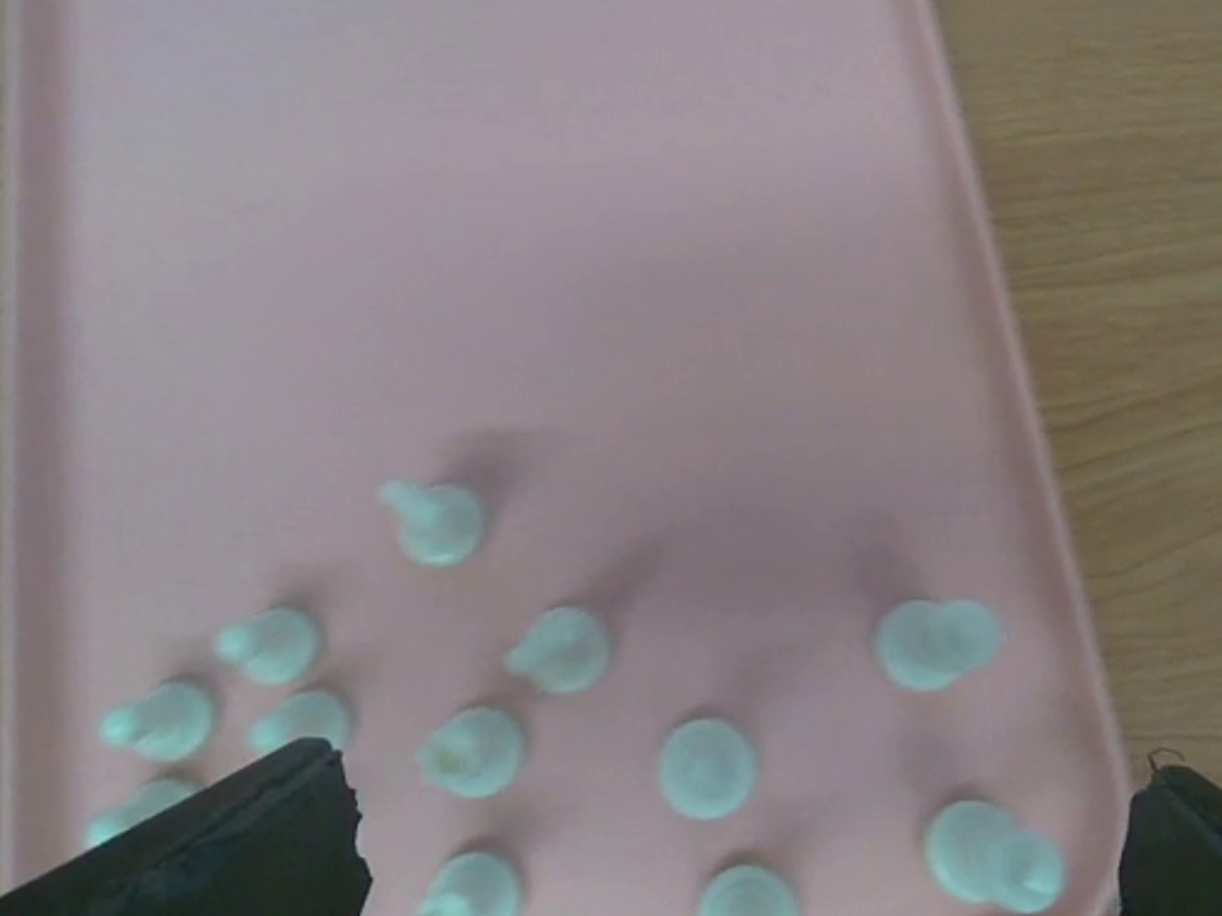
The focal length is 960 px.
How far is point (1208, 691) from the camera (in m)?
0.210
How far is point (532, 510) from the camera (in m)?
0.213
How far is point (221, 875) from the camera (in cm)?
6.9
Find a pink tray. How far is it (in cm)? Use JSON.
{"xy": [566, 199], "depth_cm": 23.1}
